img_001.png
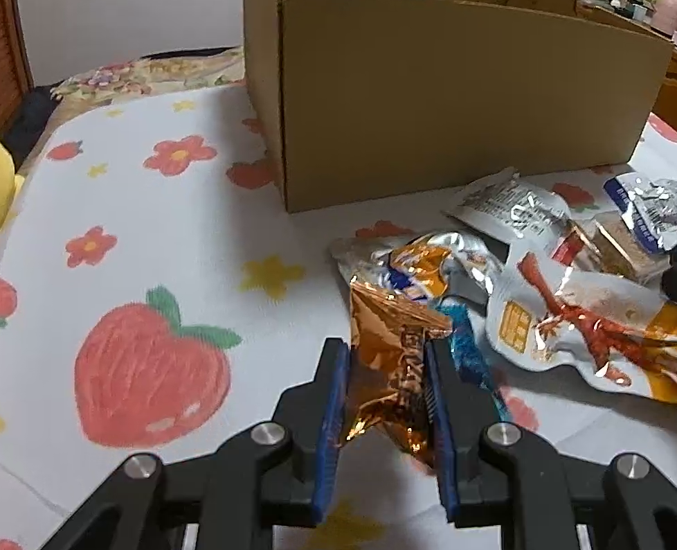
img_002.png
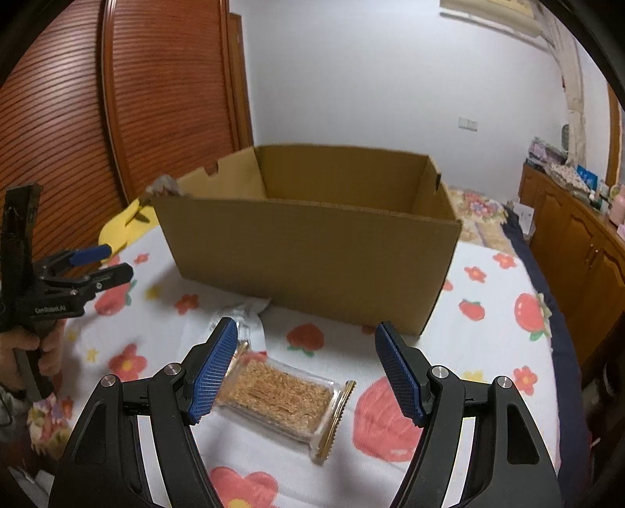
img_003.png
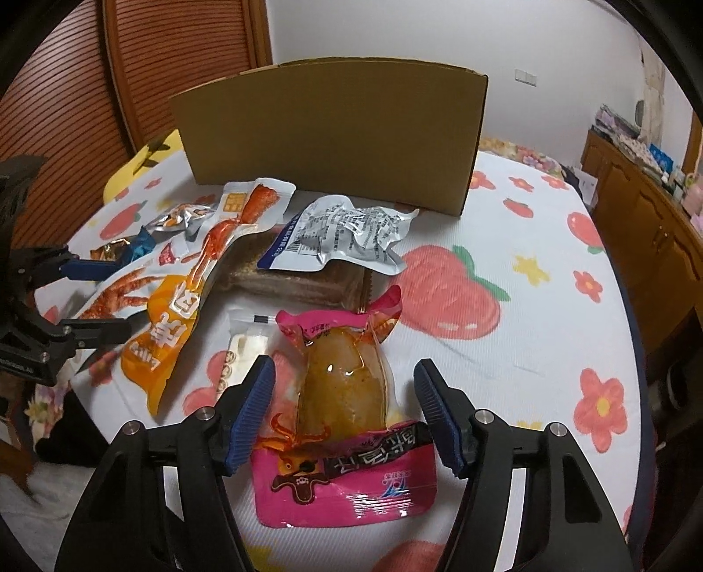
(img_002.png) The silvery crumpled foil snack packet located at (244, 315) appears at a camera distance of 22cm.
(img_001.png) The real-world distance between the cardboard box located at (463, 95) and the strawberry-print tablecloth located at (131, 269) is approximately 20cm.
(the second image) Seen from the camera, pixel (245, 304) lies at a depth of 23cm.
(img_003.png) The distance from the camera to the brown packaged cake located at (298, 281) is 15cm.
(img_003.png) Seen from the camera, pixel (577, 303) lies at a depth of 15cm.
